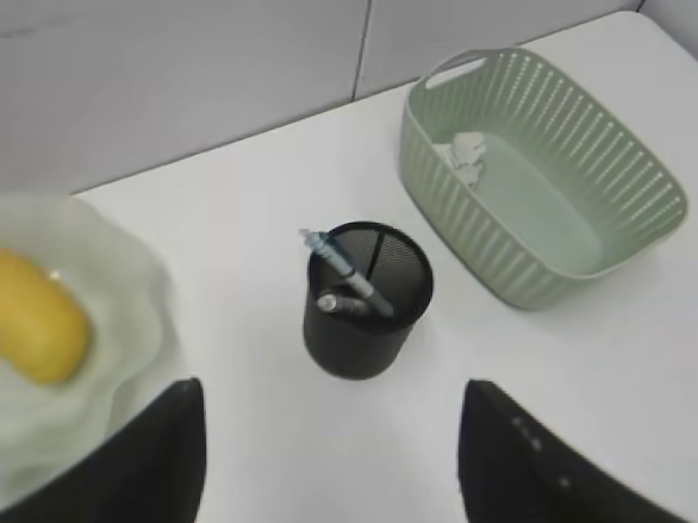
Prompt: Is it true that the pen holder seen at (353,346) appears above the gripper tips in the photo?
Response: Yes.

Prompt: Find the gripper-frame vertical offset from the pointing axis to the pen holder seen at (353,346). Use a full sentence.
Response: In the gripper frame, the vertical correction needed to align with the pen holder seen at (353,346) is 11.3 cm down.

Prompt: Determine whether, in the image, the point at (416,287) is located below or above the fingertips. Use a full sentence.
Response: The point at (416,287) appears above the fingertips in the image.

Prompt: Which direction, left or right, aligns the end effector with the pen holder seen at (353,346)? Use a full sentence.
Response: For alignment with the pen holder seen at (353,346), the direction of travel is right.

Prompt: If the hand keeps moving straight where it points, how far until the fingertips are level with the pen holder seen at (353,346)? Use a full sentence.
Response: The forward distance from the fingertips along the approach axis to the pen holder seen at (353,346) is 23.4 cm.

